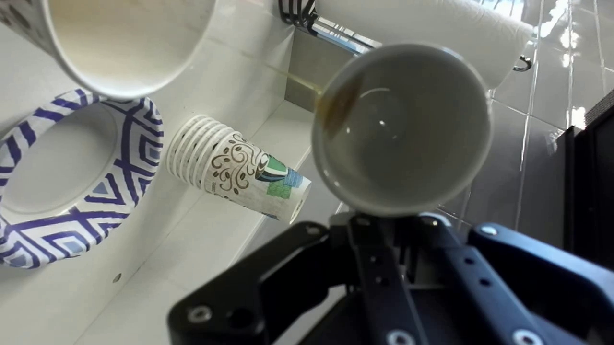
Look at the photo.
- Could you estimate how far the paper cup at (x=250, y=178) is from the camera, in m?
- Around 0.404 m
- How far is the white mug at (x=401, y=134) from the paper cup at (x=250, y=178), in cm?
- Around 27.3 cm
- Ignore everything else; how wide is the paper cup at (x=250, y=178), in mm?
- Around 68 mm
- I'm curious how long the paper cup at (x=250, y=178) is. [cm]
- Around 11.9 cm
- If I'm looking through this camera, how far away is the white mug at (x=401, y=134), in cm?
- Around 15.4 cm
